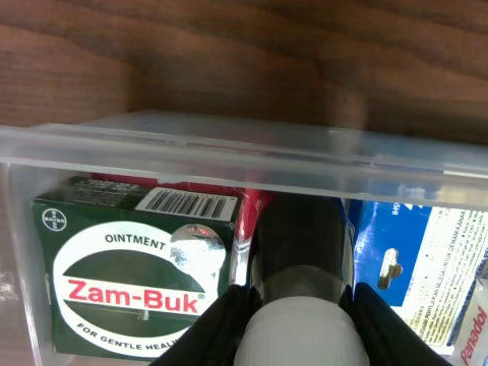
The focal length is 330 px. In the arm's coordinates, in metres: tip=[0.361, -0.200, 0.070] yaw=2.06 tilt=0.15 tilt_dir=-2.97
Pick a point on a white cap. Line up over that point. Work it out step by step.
White cap: pixel (301, 330)
Where the gripper would land: (282, 200)
Gap right in the picture ≈ 0.002 m
Gap up in the picture ≈ 0.014 m (measured in the arm's xy plane; from this camera angle, the point appears below the landing spot)
Picture right, in the arm's axes = (cos(yaw), sin(yaw)) = (cos(2.06), sin(2.06)) = (-0.470, 0.883)
Picture up, in the arm's axes = (-sin(yaw), cos(yaw)) = (-0.883, -0.470)
Move = gap right · picture right + gap up · picture up = 0.002 · (-0.470, 0.883) + 0.014 · (-0.883, -0.470) = (-0.013, -0.005) m
Target = tip + move = (0.361, -0.200) + (-0.013, -0.005) = (0.348, -0.205) m
Length of the move = √((-0.013)² + (-0.005)²) = 0.014 m
Lined up before the move (within 0.02 m)? 0.014 < 0.02, so yes
